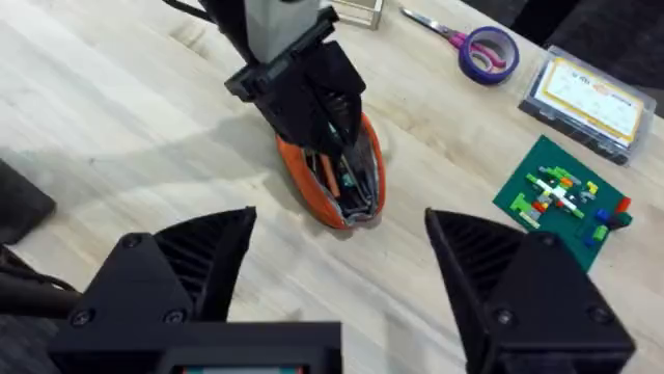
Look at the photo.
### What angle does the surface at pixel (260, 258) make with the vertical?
~90 degrees

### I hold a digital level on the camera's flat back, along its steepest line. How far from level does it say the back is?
~22 degrees

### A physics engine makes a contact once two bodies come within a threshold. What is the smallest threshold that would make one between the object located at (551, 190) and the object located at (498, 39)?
~11.0 cm

